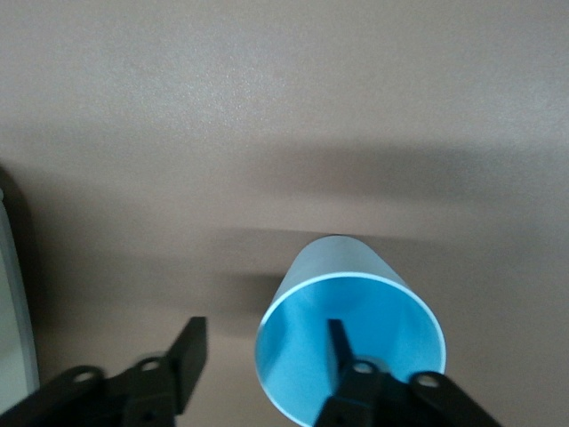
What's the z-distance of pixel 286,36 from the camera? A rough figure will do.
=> Approx. 19 cm.
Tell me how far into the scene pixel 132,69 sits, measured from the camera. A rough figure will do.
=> Approx. 20 cm.
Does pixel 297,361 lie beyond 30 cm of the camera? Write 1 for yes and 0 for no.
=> 0
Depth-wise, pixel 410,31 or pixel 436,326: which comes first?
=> Pixel 436,326.
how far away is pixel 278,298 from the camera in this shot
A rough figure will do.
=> Approx. 14 cm.
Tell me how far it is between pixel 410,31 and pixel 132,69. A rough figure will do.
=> Approx. 16 cm.
